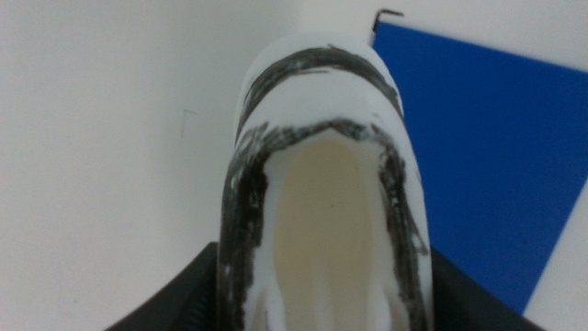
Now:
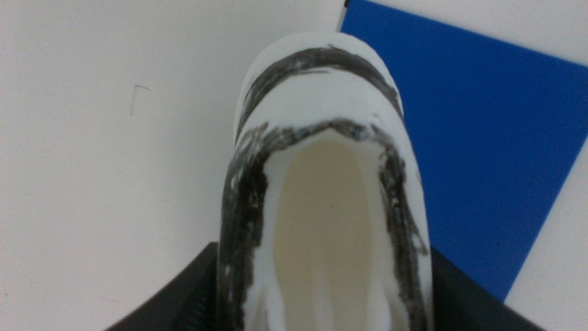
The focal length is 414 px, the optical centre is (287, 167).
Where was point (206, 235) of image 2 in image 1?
hidden
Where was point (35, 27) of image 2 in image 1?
[90, 61]
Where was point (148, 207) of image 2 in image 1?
[200, 218]
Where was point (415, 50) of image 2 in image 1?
[441, 68]
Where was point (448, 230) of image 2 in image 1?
[478, 229]
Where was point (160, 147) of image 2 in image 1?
[209, 164]
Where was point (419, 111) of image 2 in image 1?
[446, 123]
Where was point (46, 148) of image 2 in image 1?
[105, 169]
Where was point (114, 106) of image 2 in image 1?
[165, 129]
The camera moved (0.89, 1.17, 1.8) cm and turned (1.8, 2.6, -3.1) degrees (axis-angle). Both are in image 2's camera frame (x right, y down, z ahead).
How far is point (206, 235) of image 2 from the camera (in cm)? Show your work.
In image 1: hidden, so can't triangulate
Depth ≈ 19.4 cm
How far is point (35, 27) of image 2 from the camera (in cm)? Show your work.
In image 1: (90, 61)
Lens distortion: small
Corrected for the turn = (90, 61) rotated by (-1.8, -2.6, 3.1) degrees = (74, 61)
Disparity in x = 74 - 35 = 39 px
Pixels from centre = 74 - 287 = -213 px
Depth = (focal length × move right - pixels from centre × move ahead) / disparity = (414 × 0.89 - (-213) × 1.8) / 39 = (368.46 - (-383.4)) / 39 = 751.86 / 39 = 19.3 cm
